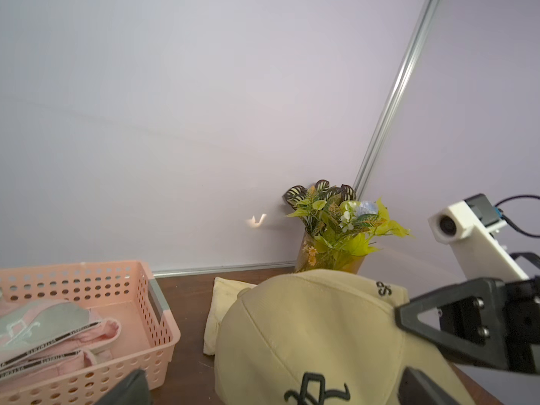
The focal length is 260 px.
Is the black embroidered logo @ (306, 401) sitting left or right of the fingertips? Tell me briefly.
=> Relative to the end effector, the black embroidered logo @ (306, 401) falls on the right.
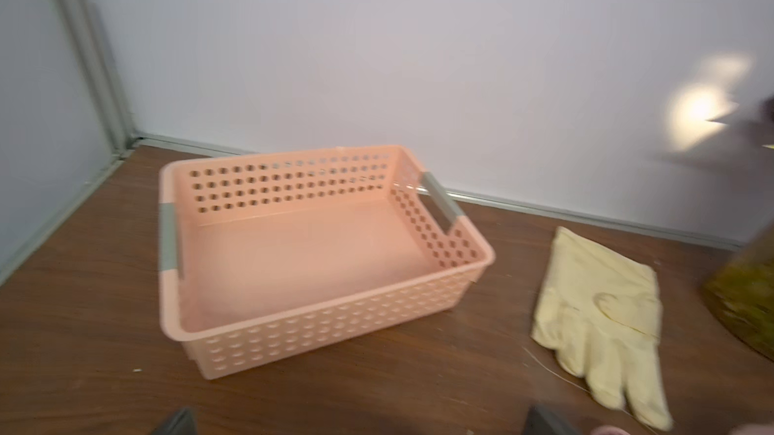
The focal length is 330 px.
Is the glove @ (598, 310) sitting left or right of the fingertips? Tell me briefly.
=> Relative to the end effector, the glove @ (598, 310) falls on the right.
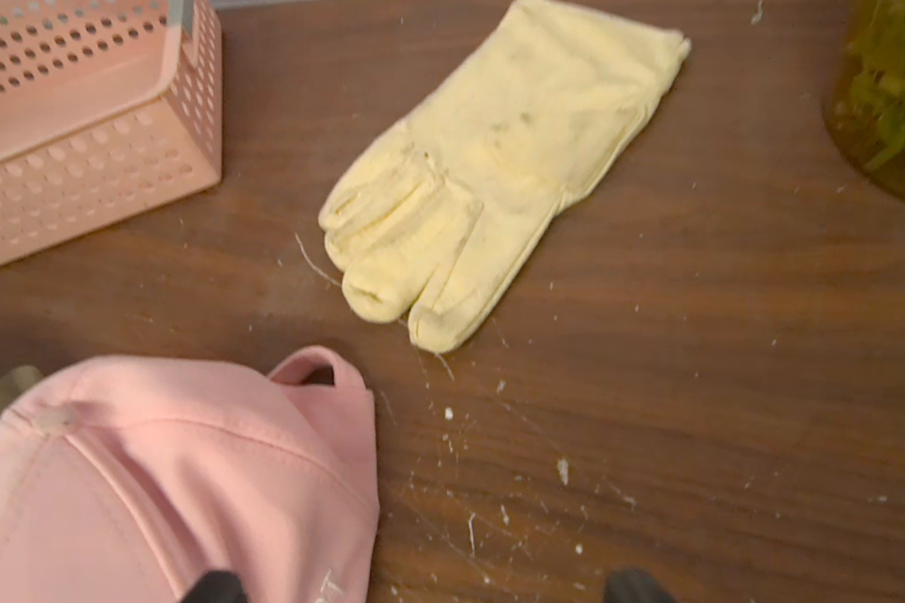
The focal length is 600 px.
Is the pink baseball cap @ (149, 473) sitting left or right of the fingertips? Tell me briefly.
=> Relative to the end effector, the pink baseball cap @ (149, 473) falls on the left.
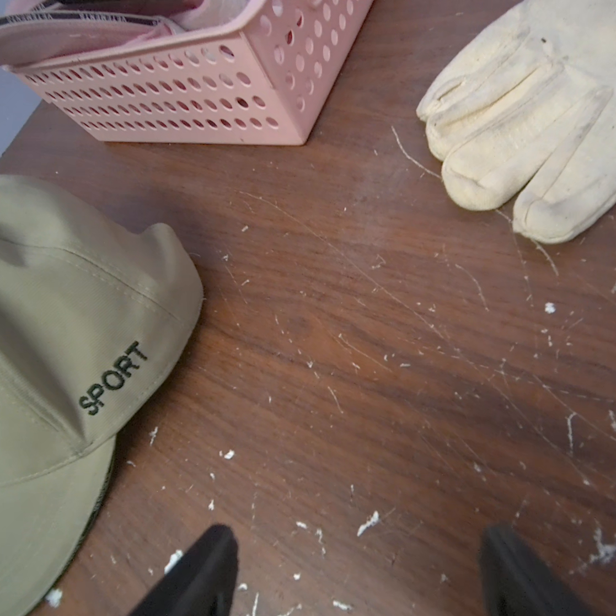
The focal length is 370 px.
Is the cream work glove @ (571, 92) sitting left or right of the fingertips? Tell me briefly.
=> Relative to the end effector, the cream work glove @ (571, 92) falls on the right.
